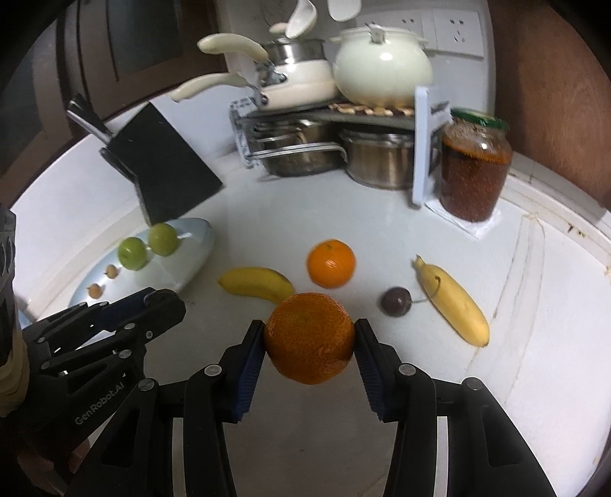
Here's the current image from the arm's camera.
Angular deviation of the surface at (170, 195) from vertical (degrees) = 2
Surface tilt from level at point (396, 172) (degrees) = 88
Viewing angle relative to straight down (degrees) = 50
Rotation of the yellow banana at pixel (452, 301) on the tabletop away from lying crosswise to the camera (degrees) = 68
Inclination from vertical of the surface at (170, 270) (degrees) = 88
